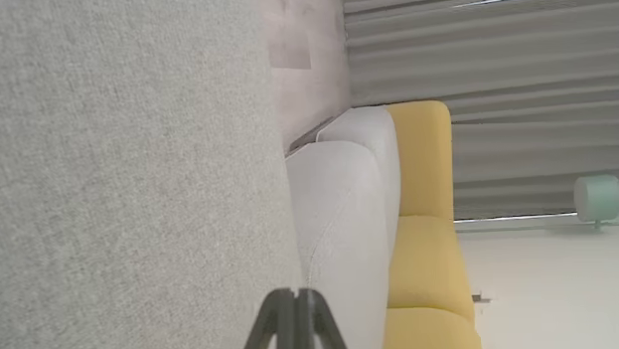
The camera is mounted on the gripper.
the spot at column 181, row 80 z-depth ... 9.0 inches
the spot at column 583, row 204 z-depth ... 120.5 inches
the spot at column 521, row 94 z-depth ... 137.7 inches
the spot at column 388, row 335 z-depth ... 60.3 inches
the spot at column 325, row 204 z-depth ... 35.1 inches
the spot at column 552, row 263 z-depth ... 107.4 inches
